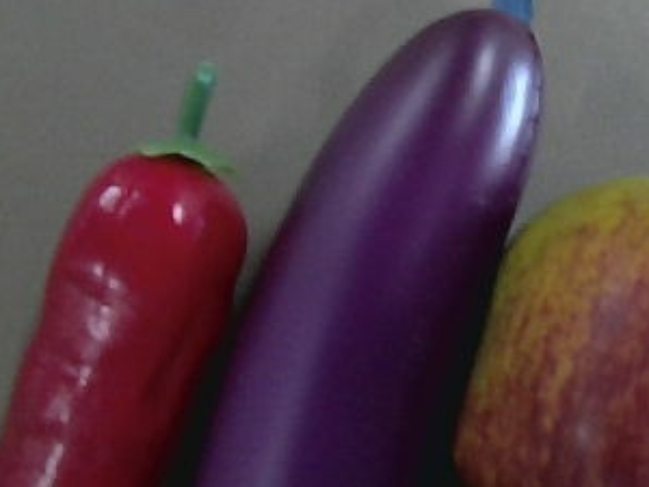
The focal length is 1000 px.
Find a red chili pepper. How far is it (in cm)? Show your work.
Position in the image: (150, 252)
Opposite edges: (11, 402), (168, 464)
Apparent size = sqrt((168 - 11)**2 + (464 - 402)**2) = 169 px
True size ~ 3.1 cm
Distance = focal length * true size / apparent size = 1000 * 3.1 / 169 = 18.3 cm
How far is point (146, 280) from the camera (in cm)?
18.2
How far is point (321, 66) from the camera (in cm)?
22.4
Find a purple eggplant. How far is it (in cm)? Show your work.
Position in the image: (371, 288)
Opposite edges: (232, 358), (444, 416)
Apparent size = sqrt((444 - 232)**2 + (416 - 358)**2) = 220 px
True size ~ 4.0 cm
Distance = focal length * true size / apparent size = 1000 * 4.0 / 220 = 18.2 cm
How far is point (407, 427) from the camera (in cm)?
17.9
